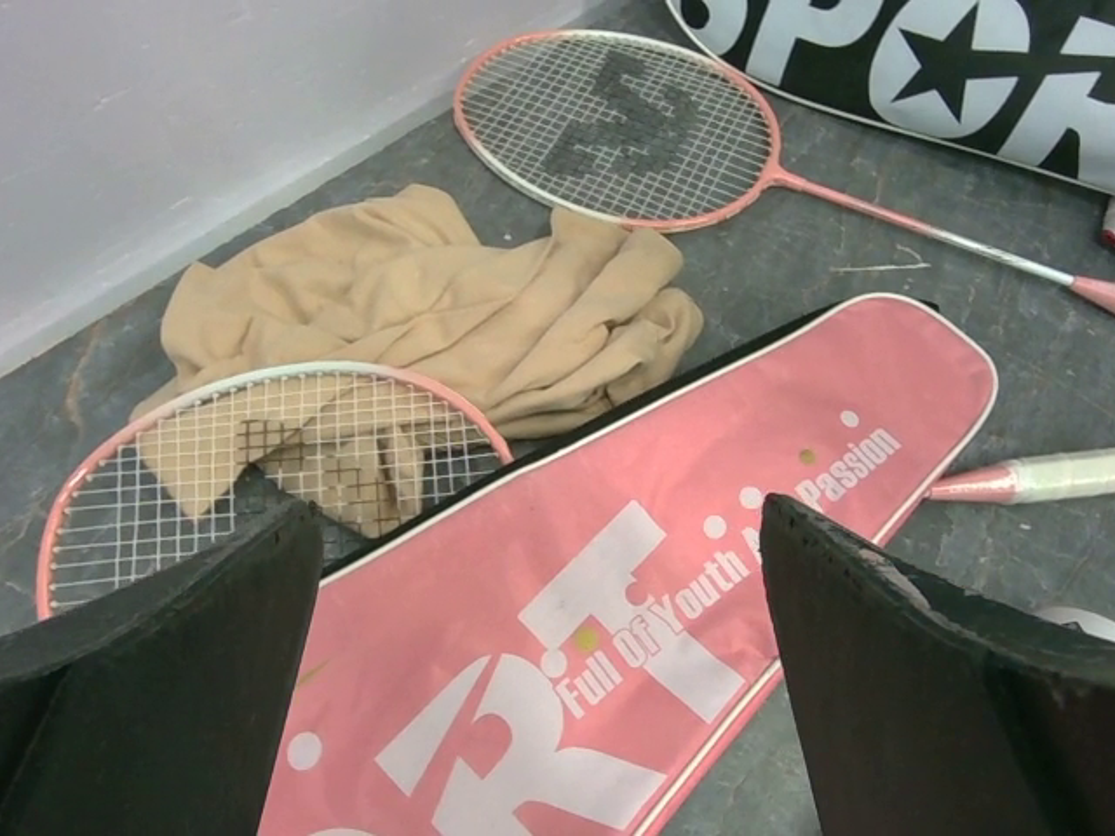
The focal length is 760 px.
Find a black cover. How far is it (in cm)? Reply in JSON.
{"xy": [1103, 91], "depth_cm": 47.9}
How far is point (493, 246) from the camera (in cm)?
50.5
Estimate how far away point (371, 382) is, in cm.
40.3
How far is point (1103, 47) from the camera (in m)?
0.470
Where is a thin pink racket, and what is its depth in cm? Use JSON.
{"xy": [354, 439], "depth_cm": 39.5}
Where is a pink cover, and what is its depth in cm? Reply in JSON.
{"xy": [539, 669], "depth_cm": 35.3}
